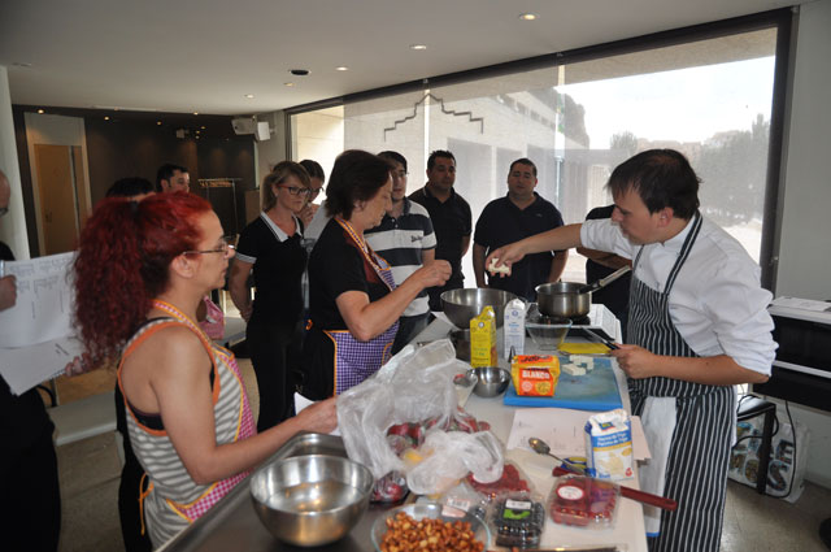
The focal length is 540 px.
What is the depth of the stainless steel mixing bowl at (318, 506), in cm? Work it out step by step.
Opposite edges: (249, 490), (372, 490)
Actual span ≈ 23.6 cm
Span in the image = 372 - 249 = 123 px
Depth = focal length · actual span / span in the image = 540 · 23.6 / 123 = 103.6 cm
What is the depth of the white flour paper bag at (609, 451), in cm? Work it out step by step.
Opposite edges: (607, 411), (611, 482)
Actual span ≈ 14.8 cm
Span in the image = √((611 - 607)² + (482 - 411)²) = 71 px
Depth = focal length · actual span / span in the image = 540 · 14.8 / 71 = 112.6 cm
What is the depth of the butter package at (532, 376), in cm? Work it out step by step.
Opposite edges: (510, 374), (560, 374)
Actual span ≈ 14.1 cm
Span in the image = 560 - 510 = 50 px
Depth = focal length · actual span / span in the image = 540 · 14.1 / 50 = 152.3 cm
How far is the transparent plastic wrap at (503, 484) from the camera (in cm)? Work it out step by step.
Opposite edges: (478, 492), (523, 475)
Actual span ≈ 9.9 cm
Span in the image = √((523 - 478)² + (492 - 475)²) = 48 px
Depth = focal length · actual span / span in the image = 540 · 9.9 / 48 = 111.4 cm
